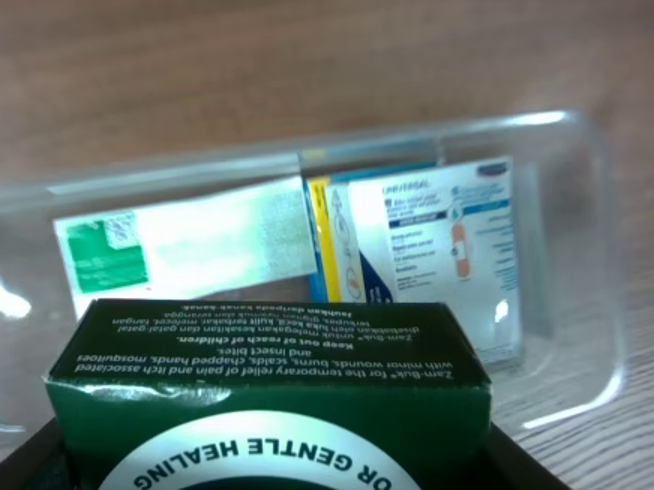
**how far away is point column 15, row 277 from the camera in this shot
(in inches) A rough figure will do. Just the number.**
9

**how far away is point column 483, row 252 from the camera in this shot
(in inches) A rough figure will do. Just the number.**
9

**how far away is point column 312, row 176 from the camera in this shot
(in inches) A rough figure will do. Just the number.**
11

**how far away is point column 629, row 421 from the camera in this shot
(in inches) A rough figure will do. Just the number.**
14

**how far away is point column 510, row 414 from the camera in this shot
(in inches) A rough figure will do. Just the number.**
13

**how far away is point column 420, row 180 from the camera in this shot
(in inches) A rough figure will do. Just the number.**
9

